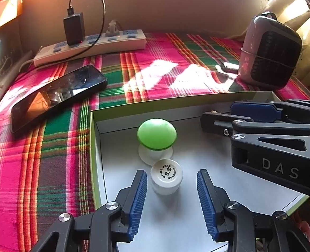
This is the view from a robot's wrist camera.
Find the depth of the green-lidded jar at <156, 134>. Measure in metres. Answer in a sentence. The camera sees the green-lidded jar at <156, 134> at a depth of 0.136 m.
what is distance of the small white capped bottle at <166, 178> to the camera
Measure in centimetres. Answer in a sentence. The small white capped bottle at <166, 178> appears at a camera distance of 12.4 cm.
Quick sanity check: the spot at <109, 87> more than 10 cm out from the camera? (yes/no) yes
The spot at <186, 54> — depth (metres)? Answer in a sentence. The distance between the lens and the spot at <186, 54> is 0.317 m.
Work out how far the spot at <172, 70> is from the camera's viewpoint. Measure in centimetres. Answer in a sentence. Seen from the camera, the spot at <172, 70> lies at a depth of 26.3 cm.
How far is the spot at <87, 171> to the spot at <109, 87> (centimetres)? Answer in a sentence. The straight-line distance between the spot at <87, 171> and the spot at <109, 87> is 13.0 cm.
